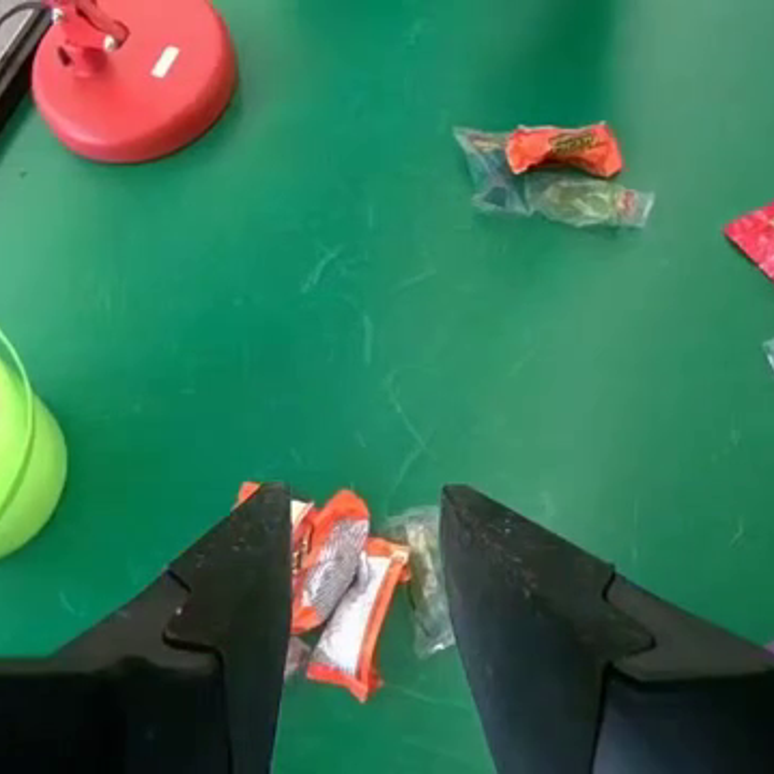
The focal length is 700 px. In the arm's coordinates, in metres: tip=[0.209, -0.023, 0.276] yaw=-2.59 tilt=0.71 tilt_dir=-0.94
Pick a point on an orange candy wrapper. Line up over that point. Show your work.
Orange candy wrapper: at (345, 654)
Going straight down, the gripper lands at: (363, 611)
Error right in the image ~ -0.010 m
Error up in the image ~ -0.022 m
Image right, in the arm's axes = (cos(yaw), sin(yaw)) = (cos(-2.59), sin(-2.59)) = (-0.852, -0.524)
Image up, in the arm's axes = (-sin(yaw), cos(yaw)) = (0.524, -0.852)
Move = error right * image right + error up * image up = -0.010 * (-0.852, -0.524) + (-0.022) * (0.524, -0.852) = (-0.003, 0.024) m
New position = tip + move = (0.209, -0.023) + (-0.003, 0.024) = (0.206, 0.001) m
Length of the move = sqrt((-0.003)**2 + 0.024**2) = 0.024 m
Lined up before the move (within 0.02 m)? 0.024 >= 0.02, so no
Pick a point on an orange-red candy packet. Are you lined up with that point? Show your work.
Orange-red candy packet: at (540, 147)
Going straight down, the gripper lands at: (363, 611)
Error right in the image ~ 0.120 m
Error up in the image ~ 0.275 m
Image right, in the arm's axes = (cos(yaw), sin(yaw)) = (cos(-2.59), sin(-2.59)) = (-0.852, -0.524)
Image up, in the arm's axes = (-sin(yaw), cos(yaw)) = (0.524, -0.852)
Move = error right * image right + error up * image up = 0.120 * (-0.852, -0.524) + 0.275 * (0.524, -0.852) = (0.042, -0.297) m
New position = tip + move = (0.209, -0.023) + (0.042, -0.297) = (0.251, -0.320) m
Length of the move = sqrt(0.042**2 + (-0.297)**2) = 0.300 m
Lined up (within 0.02 m)? 0.300 >= 0.02, so no
